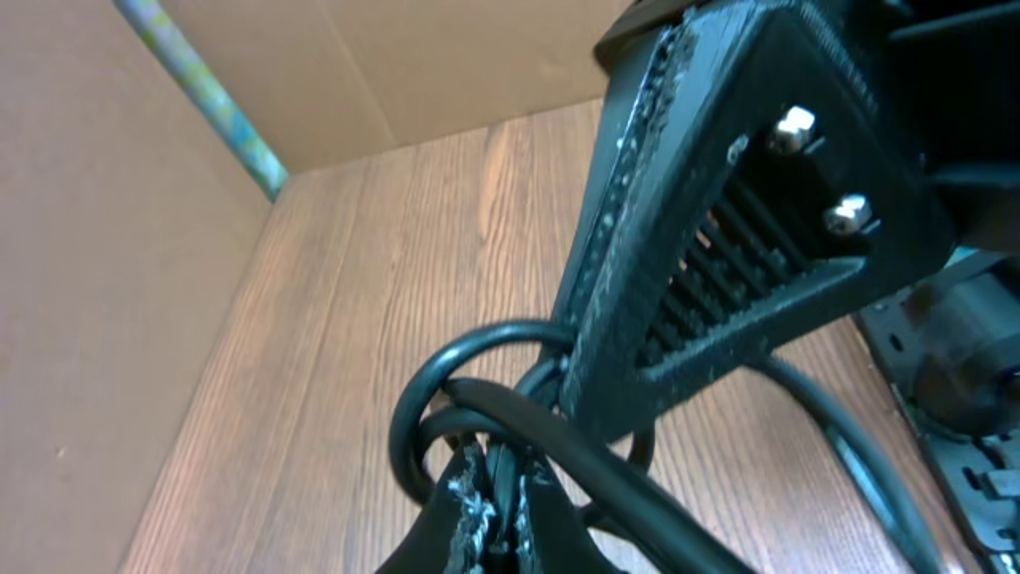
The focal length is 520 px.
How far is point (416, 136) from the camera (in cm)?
84.9
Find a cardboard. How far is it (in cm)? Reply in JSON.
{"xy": [133, 201], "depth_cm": 61.5}
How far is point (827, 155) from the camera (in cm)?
8.6
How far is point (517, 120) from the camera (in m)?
0.824
